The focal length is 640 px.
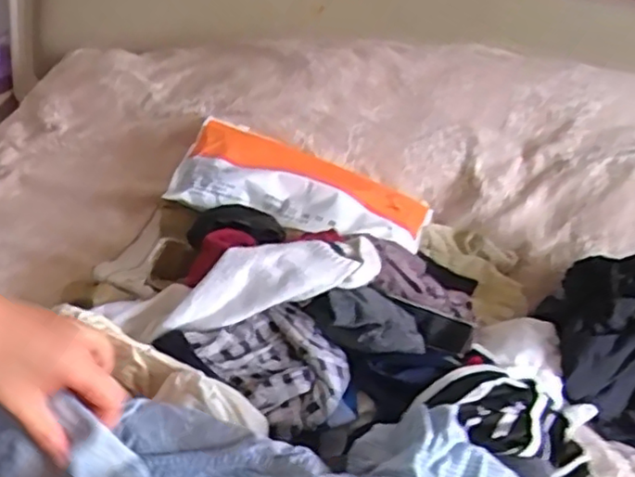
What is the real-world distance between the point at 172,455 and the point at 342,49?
0.617 m

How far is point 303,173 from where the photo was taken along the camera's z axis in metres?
0.703

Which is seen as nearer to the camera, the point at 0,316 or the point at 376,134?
the point at 0,316

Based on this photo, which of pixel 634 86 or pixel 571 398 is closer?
pixel 571 398

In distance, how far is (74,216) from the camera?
70.9cm

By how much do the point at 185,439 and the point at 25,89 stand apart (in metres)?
0.884

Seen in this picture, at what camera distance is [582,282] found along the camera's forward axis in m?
0.661

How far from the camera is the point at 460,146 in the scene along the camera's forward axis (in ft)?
2.594

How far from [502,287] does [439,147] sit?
0.182 meters

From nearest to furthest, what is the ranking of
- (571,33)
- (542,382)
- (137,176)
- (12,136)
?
(542,382) < (137,176) < (12,136) < (571,33)

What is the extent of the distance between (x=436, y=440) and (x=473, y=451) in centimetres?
2.5

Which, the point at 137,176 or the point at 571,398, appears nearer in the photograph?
the point at 571,398

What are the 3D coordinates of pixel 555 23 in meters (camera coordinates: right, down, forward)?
(0.338, -0.307, 1.065)

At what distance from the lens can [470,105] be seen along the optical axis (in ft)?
2.724

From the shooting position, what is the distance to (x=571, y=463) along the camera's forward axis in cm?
47.8

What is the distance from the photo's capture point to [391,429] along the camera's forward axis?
0.429 metres

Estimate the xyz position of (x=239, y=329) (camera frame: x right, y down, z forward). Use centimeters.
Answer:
(-6.4, 7.5, 51.1)

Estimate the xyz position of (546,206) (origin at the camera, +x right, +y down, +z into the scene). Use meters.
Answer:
(0.243, -0.030, 0.764)

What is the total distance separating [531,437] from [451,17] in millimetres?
753

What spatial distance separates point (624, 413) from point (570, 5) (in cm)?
65.7

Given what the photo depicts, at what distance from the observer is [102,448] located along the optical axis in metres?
0.379

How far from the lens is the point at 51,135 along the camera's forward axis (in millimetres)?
801

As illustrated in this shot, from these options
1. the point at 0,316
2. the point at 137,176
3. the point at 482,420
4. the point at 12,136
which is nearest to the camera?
the point at 0,316
